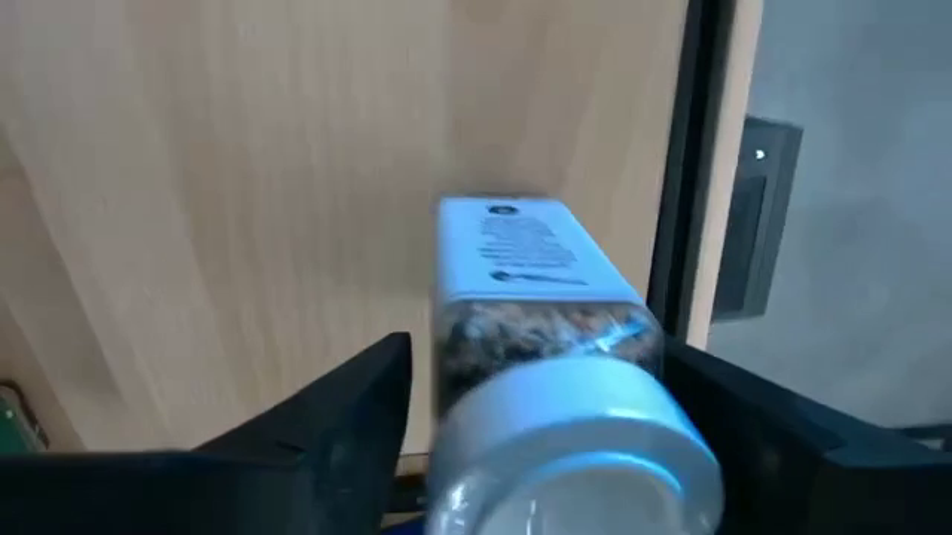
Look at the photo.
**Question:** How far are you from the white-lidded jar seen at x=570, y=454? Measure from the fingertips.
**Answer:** 0.047 metres.

